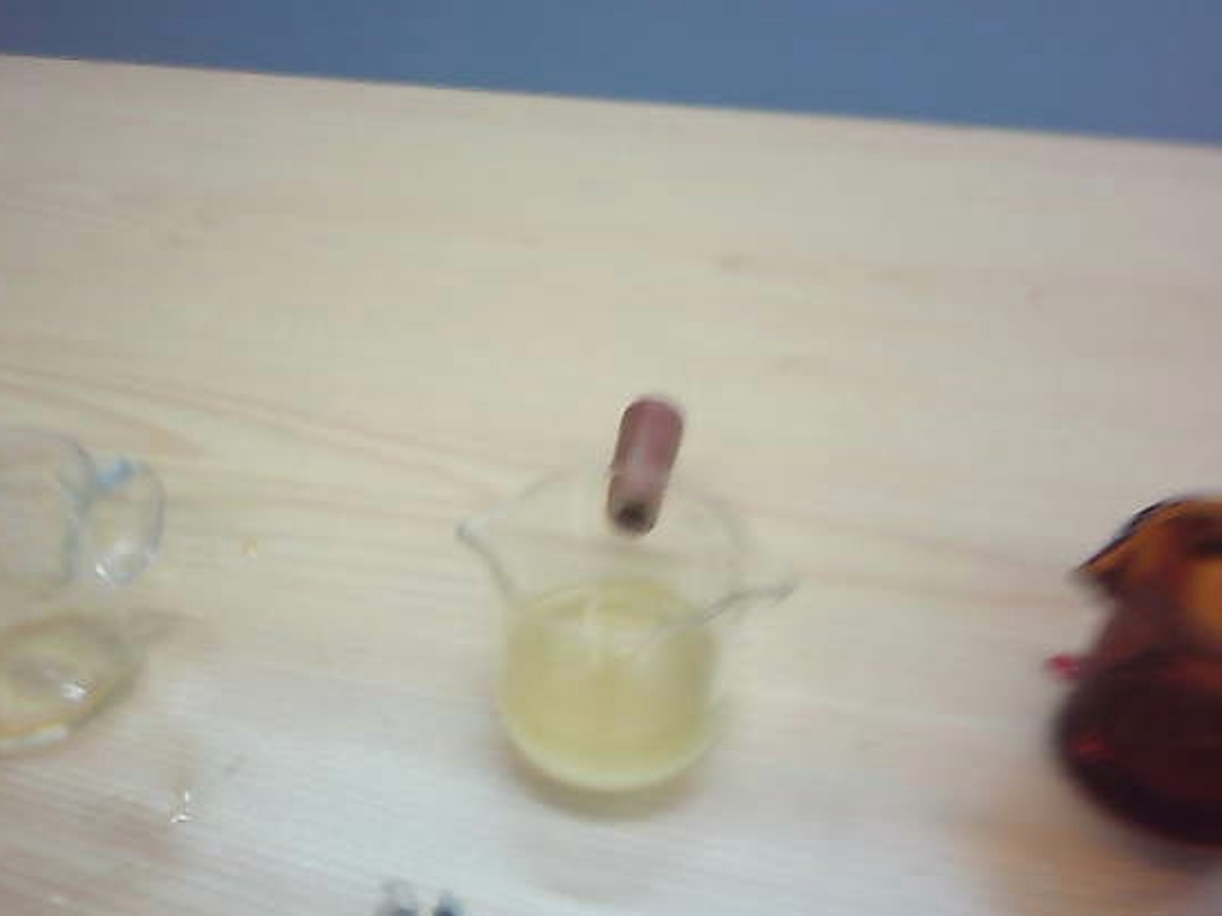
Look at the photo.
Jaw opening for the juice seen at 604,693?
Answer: around 56mm
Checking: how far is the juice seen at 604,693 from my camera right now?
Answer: around 270mm
